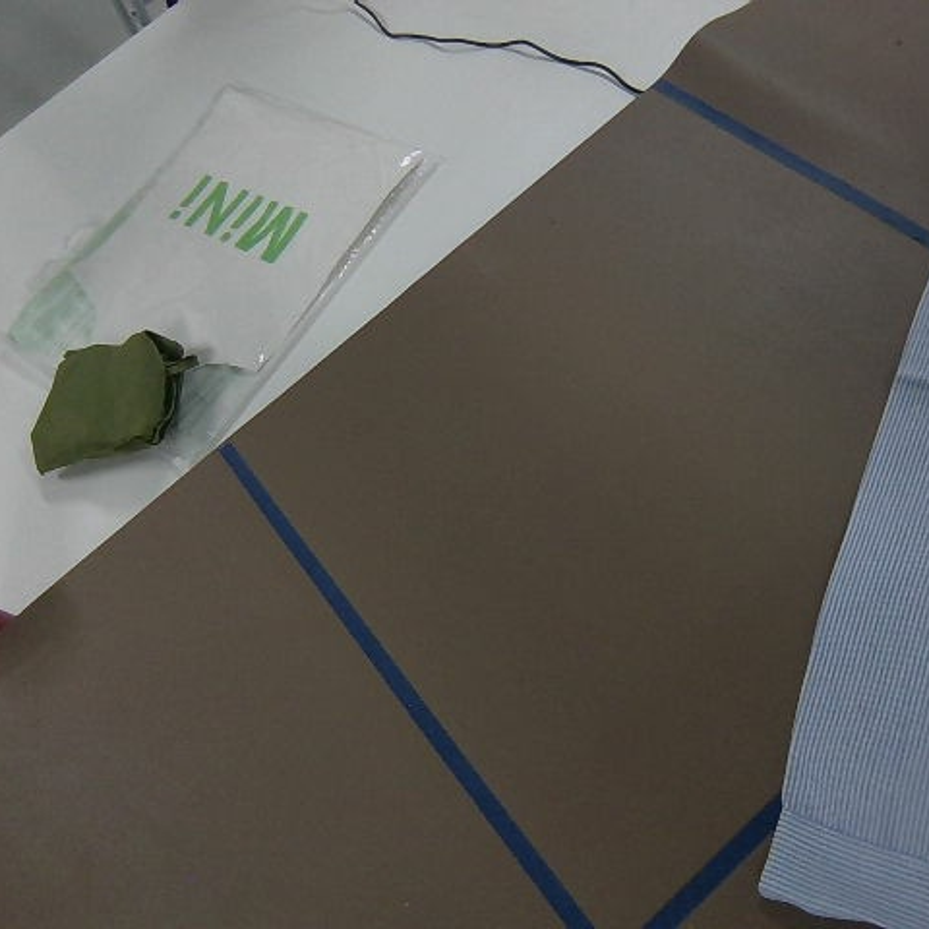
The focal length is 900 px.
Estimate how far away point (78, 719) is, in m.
0.535
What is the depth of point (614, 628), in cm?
47.7
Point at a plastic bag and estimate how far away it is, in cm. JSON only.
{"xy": [260, 215], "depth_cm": 84.9}
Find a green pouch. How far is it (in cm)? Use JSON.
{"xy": [113, 397], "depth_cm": 73.3}
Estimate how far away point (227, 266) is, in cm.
82.9
